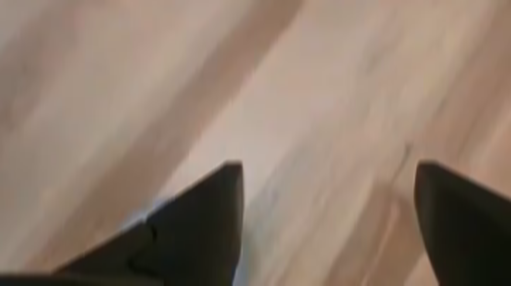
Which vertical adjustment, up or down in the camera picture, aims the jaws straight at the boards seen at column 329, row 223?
Down
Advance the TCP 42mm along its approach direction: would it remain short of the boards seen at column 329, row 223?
Yes
